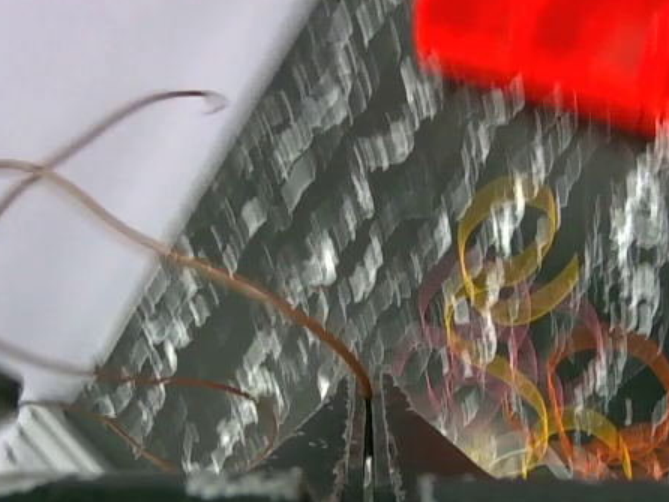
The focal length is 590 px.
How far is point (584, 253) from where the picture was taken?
19.06 inches

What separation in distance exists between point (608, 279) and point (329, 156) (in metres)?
0.334

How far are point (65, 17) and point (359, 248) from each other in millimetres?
396

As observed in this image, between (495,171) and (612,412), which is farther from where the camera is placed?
(495,171)

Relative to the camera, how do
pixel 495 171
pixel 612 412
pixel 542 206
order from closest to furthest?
pixel 612 412 < pixel 542 206 < pixel 495 171

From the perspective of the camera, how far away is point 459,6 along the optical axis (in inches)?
24.39

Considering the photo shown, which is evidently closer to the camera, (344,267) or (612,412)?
(612,412)

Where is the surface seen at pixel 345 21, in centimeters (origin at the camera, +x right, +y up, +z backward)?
(1.5, 27.9, -74.1)

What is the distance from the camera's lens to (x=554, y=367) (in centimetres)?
46.1

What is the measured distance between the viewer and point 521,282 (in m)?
0.503

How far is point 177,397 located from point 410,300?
0.292 meters

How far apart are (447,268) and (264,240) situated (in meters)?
0.228

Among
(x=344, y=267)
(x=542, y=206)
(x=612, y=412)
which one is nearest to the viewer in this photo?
(x=612, y=412)

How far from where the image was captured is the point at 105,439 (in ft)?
2.273

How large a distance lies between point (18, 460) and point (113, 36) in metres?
0.534

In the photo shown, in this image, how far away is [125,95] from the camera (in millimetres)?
728

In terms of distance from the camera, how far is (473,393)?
1.602 ft

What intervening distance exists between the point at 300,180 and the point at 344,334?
0.199m

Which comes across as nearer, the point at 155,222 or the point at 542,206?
the point at 542,206

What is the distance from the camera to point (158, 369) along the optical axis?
27.03 inches

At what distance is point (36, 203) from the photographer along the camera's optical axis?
69.7cm

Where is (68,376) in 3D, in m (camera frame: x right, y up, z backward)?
(-0.344, -0.164, -0.770)

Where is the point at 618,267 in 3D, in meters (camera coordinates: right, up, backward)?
(0.233, -0.013, -0.465)
